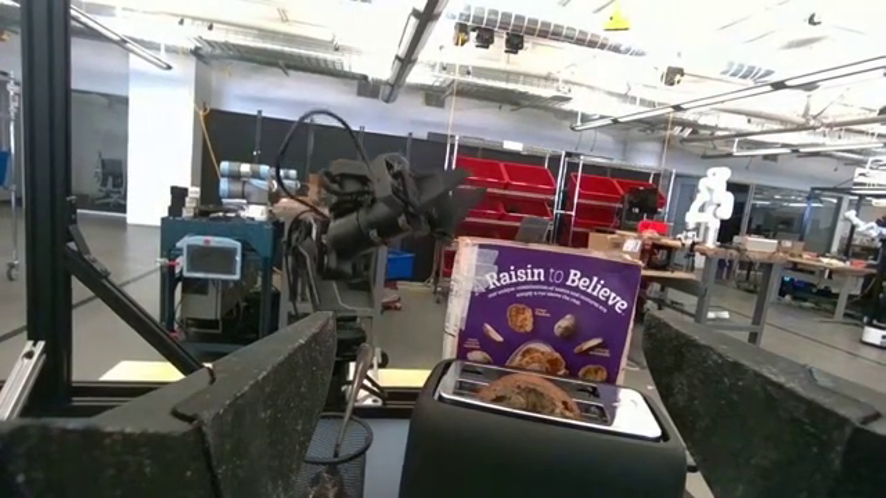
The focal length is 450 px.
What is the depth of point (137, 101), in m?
4.719
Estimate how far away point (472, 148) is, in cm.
486.2
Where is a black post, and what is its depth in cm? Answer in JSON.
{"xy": [38, 209], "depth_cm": 54.2}
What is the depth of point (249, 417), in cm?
6.9
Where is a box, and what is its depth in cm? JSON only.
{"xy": [543, 298], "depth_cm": 50.4}
